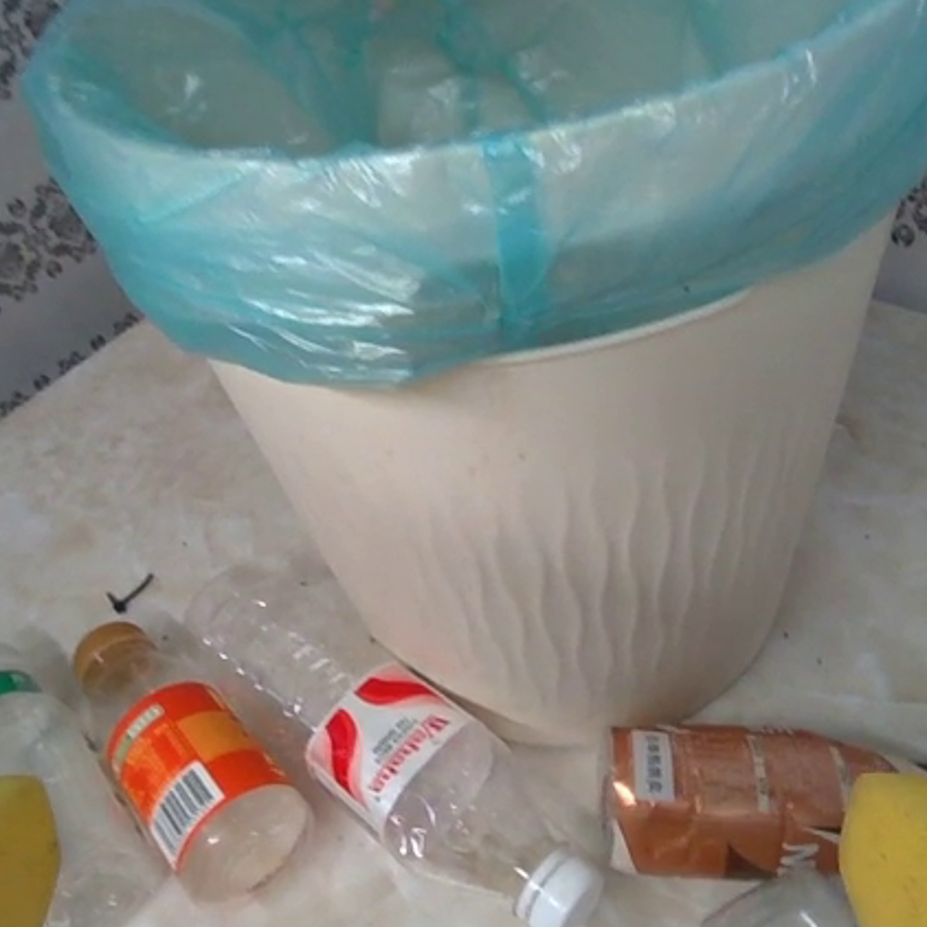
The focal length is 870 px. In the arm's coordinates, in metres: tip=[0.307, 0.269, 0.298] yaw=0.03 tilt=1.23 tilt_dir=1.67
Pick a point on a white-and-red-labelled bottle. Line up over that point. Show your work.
White-and-red-labelled bottle: pixel (403, 758)
Where the gripper would land: below the image
Error right in the image ~ -0.059 m
Error up in the image ~ 0.122 m
Image right, in the arm's axes = (cos(yaw), sin(yaw)) = (cos(0.03), sin(0.03)) = (1.000, 0.030)
Image up, in the arm's axes = (-sin(yaw), cos(yaw)) = (-0.030, 1.000)
Move = error right * image right + error up * image up = -0.059 * (1.000, 0.030) + 0.122 * (-0.030, 1.000) = (-0.063, 0.120) m
Goal = tip + move = (0.307, 0.269) + (-0.063, 0.120) = (0.244, 0.389) m
Distance to move = sqrt((-0.063)**2 + 0.120**2) = 0.136 m
Lined up before the move (within 0.02 m)? 0.136 >= 0.02, so no
